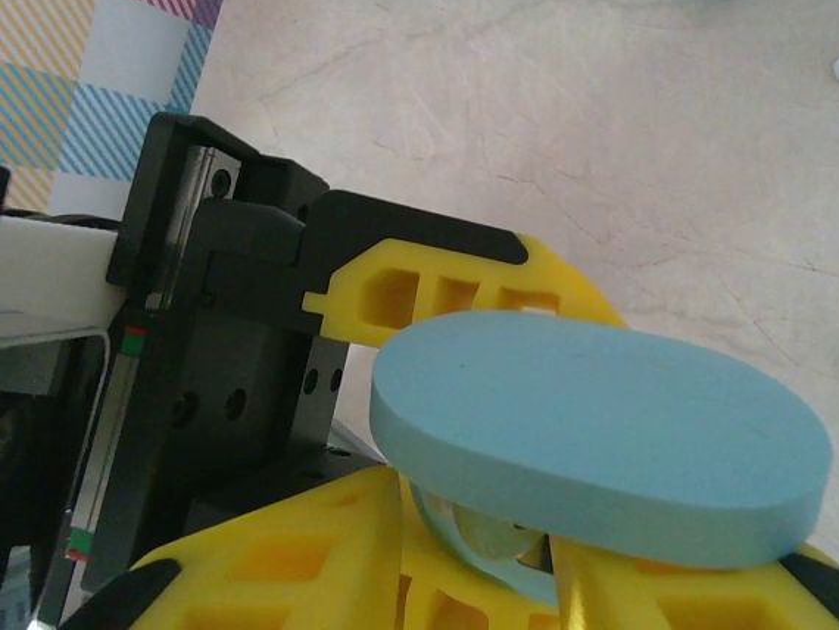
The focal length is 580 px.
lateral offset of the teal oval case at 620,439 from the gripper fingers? 17 millimetres to the right
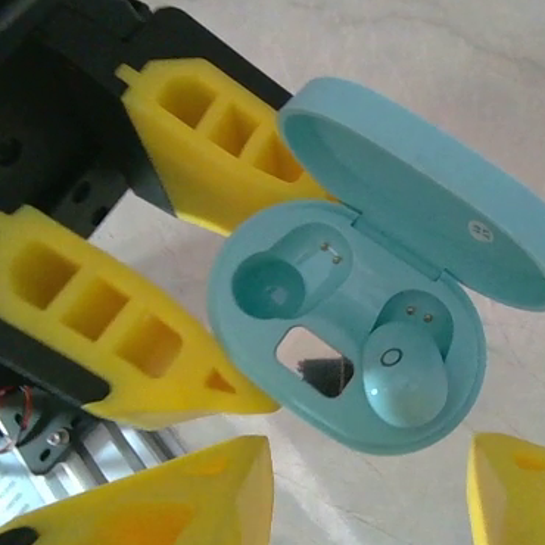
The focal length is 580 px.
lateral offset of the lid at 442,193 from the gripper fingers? 13 millimetres to the right
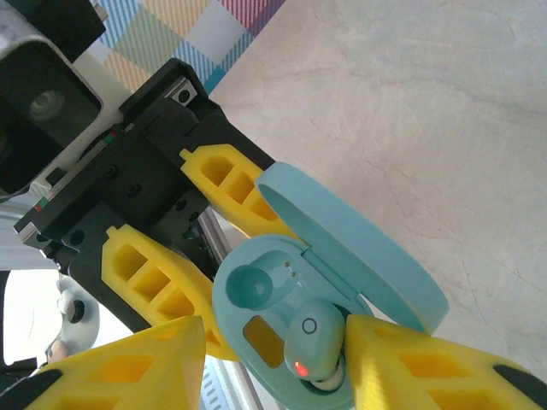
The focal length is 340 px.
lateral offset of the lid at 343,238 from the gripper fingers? 15 millimetres to the right
